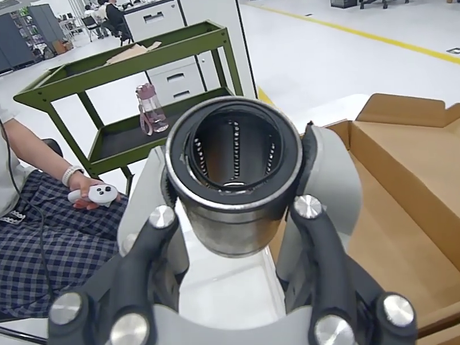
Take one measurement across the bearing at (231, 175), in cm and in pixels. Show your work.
True size ≈ 5.1 cm
Edges: (181, 201), (302, 141)
Size in pixels = √((302 − 181)² + (201 − 141)²) = 135 px
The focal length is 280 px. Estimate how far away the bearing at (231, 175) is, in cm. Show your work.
Distance = focal length × true size ÷ size in pixels = 280 × 5.1 ÷ 135 = 10.6 cm
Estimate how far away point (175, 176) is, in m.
0.101
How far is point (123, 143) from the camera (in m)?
1.193
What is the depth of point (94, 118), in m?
1.262
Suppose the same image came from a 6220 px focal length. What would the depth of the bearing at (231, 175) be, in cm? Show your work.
Distance = focal length × true size ÷ size in pixels = 6220 × 5.1 ÷ 135 = 235.0 cm
